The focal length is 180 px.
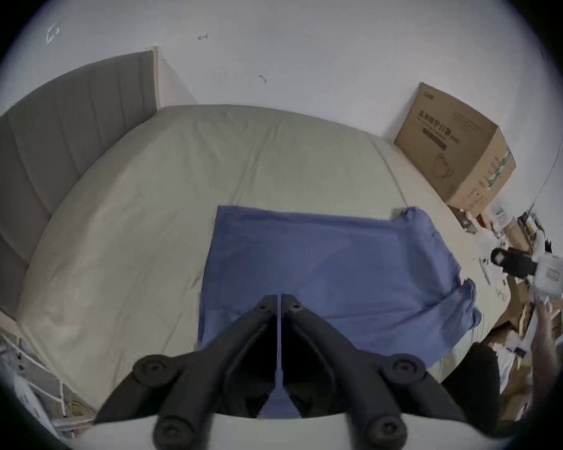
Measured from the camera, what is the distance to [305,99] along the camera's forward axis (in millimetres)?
822

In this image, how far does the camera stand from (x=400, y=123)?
0.904m

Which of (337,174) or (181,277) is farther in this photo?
(337,174)

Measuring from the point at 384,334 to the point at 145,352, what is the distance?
1.183ft

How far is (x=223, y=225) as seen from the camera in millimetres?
310

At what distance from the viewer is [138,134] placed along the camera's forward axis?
19.36 inches

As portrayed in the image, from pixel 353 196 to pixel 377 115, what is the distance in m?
0.854

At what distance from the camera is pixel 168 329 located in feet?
0.601

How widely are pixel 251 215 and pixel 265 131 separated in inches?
16.57

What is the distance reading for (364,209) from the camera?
422mm

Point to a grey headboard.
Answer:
(41, 136)

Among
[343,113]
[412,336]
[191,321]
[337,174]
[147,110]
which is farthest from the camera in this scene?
[343,113]

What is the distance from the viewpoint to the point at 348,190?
18.02 inches

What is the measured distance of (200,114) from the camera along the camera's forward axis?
0.662 meters

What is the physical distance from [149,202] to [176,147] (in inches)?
9.72

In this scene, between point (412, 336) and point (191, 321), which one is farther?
point (412, 336)

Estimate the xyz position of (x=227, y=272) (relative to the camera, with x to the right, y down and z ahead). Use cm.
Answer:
(-8.1, 7.2, 25.7)

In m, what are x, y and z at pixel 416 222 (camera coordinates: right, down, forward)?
(0.385, -0.006, 0.420)
